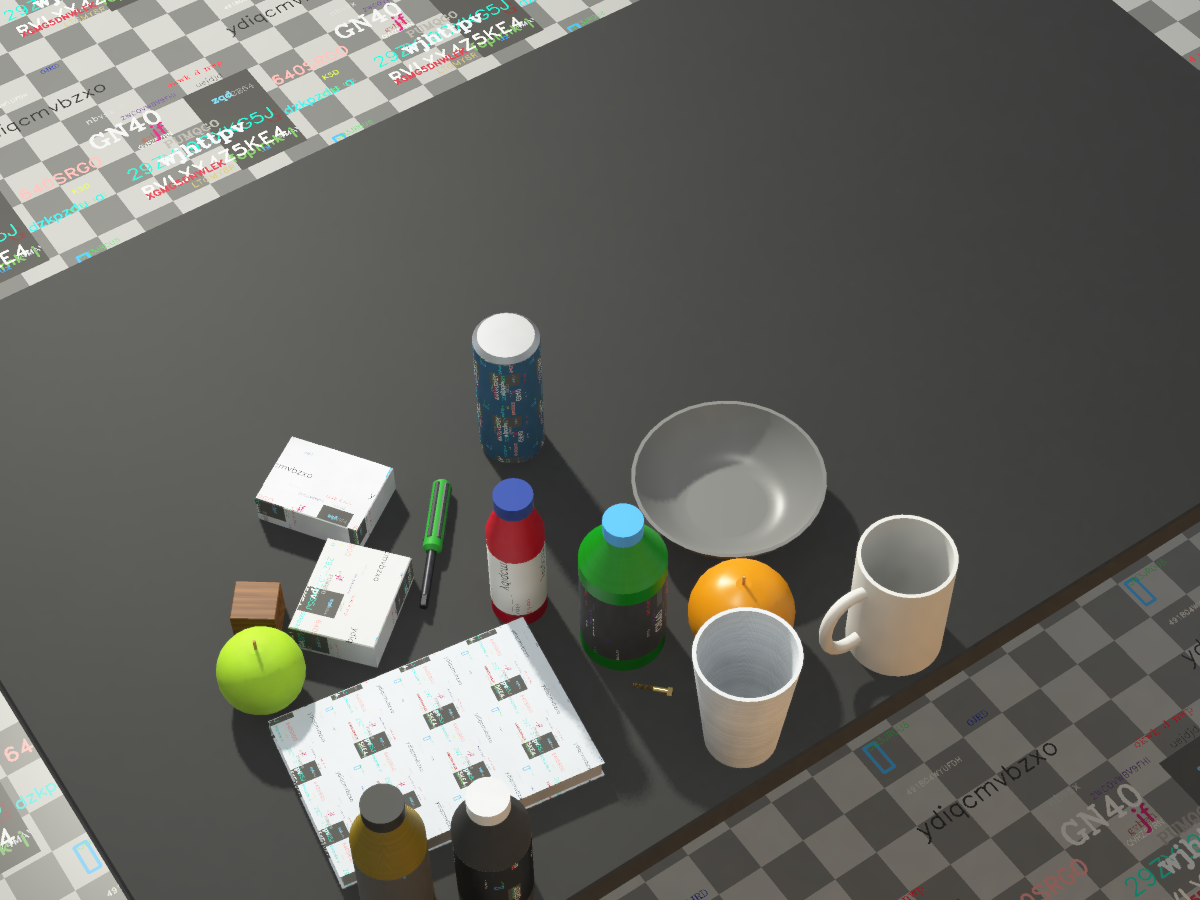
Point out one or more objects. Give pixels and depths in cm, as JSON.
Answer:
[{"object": "box", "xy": [352, 602], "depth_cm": 172.2}, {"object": "cube", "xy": [257, 605], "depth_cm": 171.3}]

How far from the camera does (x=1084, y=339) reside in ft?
6.28

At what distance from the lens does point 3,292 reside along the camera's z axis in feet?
9.18

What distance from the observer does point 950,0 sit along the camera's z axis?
2176 millimetres

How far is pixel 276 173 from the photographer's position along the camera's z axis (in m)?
2.04

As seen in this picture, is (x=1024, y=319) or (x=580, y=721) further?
(x=1024, y=319)

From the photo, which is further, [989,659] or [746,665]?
[989,659]

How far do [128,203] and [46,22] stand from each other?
378 millimetres

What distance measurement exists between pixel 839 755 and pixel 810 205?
0.66 meters

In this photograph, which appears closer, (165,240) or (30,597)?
(30,597)

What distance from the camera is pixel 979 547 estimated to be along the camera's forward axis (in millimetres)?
1783

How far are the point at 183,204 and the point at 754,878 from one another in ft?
3.86

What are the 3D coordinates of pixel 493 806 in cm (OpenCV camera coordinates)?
(-7.1, 23.6, 149.3)

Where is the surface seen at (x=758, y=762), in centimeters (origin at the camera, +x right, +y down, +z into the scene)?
(11.7, 23.0, 166.2)

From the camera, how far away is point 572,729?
1.66 m

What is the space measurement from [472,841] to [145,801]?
0.934 feet

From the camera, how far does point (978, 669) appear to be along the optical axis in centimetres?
245.4

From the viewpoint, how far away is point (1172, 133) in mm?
2064
